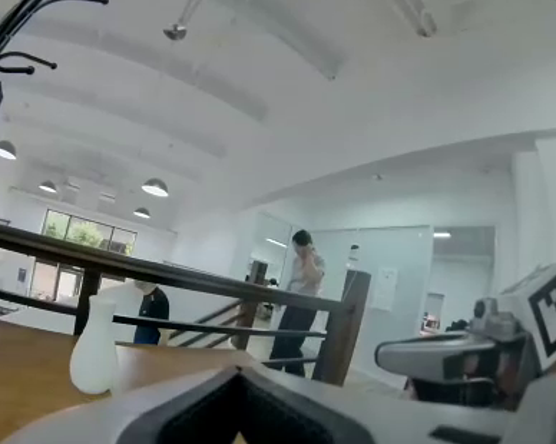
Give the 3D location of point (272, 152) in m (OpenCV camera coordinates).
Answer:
(-0.057, -1.024, 3.215)

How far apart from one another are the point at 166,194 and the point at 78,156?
2820 mm

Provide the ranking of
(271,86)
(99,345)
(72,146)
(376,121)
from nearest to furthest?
(99,345) → (376,121) → (271,86) → (72,146)

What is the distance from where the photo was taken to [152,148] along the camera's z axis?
4.180 m

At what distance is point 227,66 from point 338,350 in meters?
3.604

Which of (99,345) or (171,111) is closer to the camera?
(99,345)

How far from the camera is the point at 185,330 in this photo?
0.759 meters

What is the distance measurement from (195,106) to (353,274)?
351.8 centimetres

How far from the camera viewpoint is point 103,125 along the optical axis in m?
3.416

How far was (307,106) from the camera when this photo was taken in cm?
294.2

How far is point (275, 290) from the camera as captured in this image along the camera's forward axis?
1.072m

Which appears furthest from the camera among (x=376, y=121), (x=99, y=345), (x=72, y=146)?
(x=72, y=146)

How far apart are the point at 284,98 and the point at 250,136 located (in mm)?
1002

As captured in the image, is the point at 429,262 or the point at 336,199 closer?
the point at 429,262

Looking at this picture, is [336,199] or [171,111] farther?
[336,199]

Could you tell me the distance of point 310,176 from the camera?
2469 mm

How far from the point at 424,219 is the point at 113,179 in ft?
21.404

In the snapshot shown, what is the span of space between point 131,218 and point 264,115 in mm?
3928

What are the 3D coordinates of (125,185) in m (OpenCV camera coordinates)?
(-3.743, -1.066, 4.623)

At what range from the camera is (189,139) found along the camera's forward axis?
13.350 ft

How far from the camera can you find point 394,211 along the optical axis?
3.517 metres

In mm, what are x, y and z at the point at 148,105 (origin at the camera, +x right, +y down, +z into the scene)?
(-2142, -2159, 3237)

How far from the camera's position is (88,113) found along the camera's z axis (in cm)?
308.8
